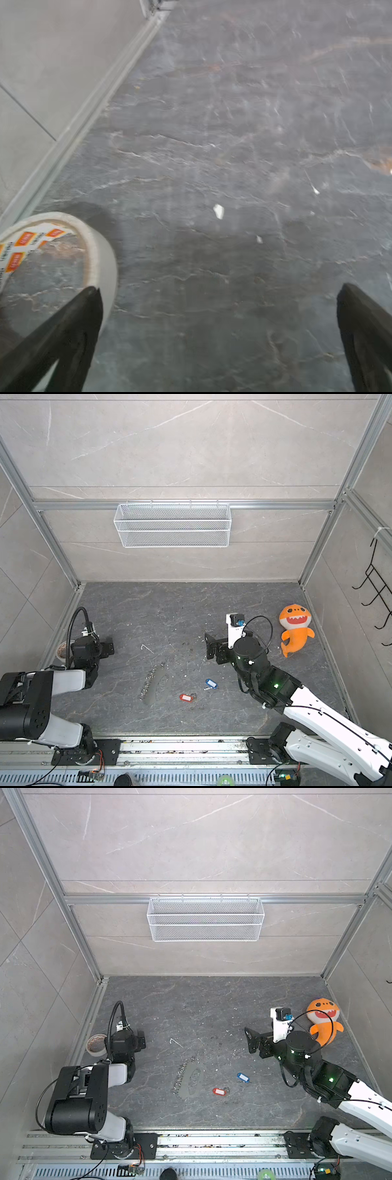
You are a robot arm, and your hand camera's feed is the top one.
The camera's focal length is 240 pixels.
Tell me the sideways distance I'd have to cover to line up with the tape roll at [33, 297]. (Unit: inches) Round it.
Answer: Left 5 in
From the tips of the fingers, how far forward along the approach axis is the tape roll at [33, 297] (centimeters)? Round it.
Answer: Roughly 4 cm
